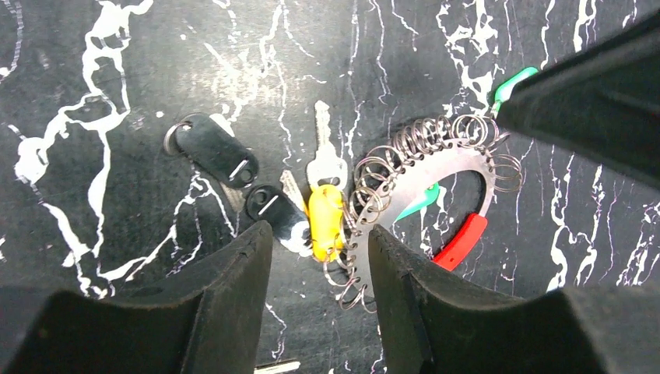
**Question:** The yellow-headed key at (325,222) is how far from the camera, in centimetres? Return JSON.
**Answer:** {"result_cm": 19.6}

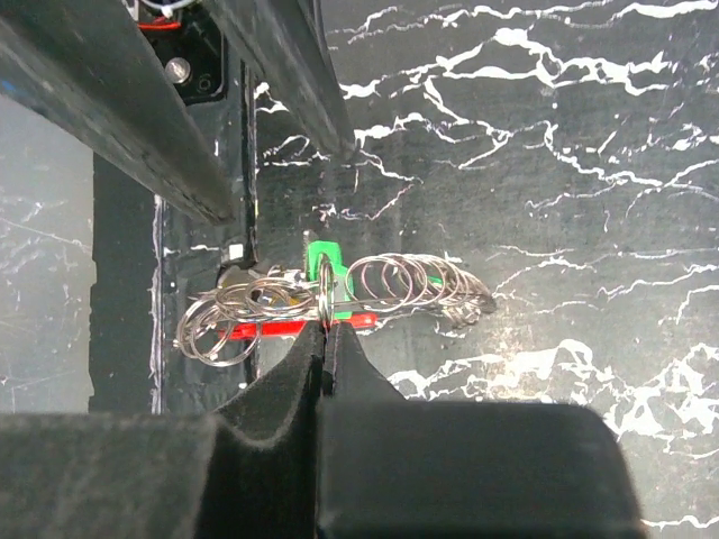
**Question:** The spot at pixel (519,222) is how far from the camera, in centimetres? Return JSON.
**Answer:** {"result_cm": 31.8}

